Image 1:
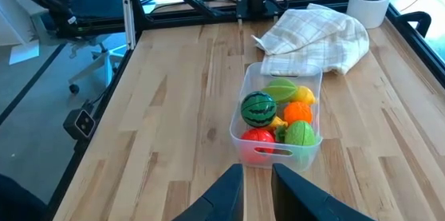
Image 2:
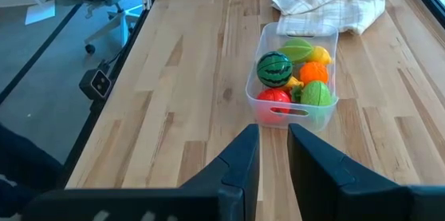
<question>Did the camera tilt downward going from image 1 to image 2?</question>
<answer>yes</answer>
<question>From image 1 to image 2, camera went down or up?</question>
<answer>down</answer>
